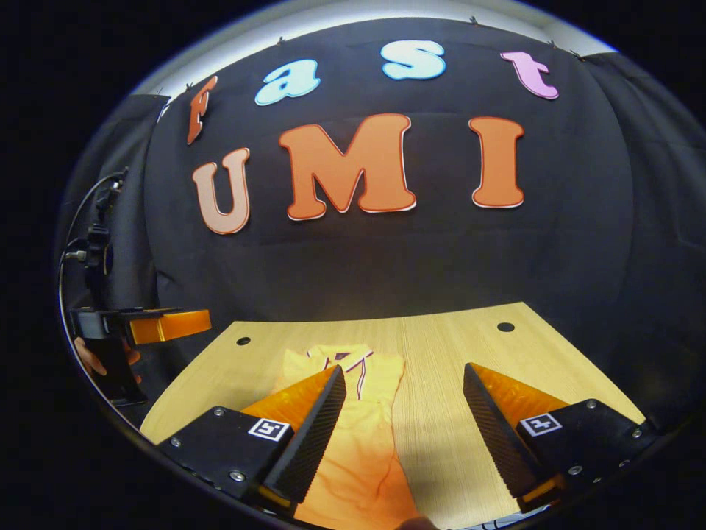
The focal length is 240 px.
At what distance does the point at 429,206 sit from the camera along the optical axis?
59.3cm

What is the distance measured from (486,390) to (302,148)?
27.24 inches

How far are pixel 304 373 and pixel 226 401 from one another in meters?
0.215

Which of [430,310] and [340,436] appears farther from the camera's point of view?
[430,310]

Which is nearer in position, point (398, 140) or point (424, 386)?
point (424, 386)

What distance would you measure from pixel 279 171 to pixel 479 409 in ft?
2.341

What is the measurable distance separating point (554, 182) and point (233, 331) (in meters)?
1.218

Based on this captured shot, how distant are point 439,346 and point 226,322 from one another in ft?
2.559

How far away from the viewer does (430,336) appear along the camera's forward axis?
23.05 inches

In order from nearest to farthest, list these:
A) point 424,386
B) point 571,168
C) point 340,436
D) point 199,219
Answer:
point 340,436, point 424,386, point 571,168, point 199,219

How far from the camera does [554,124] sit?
40.0 centimetres

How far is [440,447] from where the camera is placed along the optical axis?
0.778 feet

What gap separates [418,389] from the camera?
0.395m

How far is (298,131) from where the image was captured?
561mm

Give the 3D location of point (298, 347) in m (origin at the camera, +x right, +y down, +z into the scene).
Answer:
(-0.163, 0.262, 0.631)

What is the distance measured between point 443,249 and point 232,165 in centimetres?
72.2

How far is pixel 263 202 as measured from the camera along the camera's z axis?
25.90 inches

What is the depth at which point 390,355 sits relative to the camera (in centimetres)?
52.8

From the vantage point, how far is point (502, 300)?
0.664 metres

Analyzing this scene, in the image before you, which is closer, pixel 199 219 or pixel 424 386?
pixel 424 386

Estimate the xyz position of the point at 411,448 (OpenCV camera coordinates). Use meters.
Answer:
(0.071, 0.321, 0.251)

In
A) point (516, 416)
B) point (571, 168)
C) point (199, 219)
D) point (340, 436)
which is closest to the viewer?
point (516, 416)

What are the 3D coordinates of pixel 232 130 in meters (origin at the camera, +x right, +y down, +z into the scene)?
(-0.423, -0.491, 0.582)
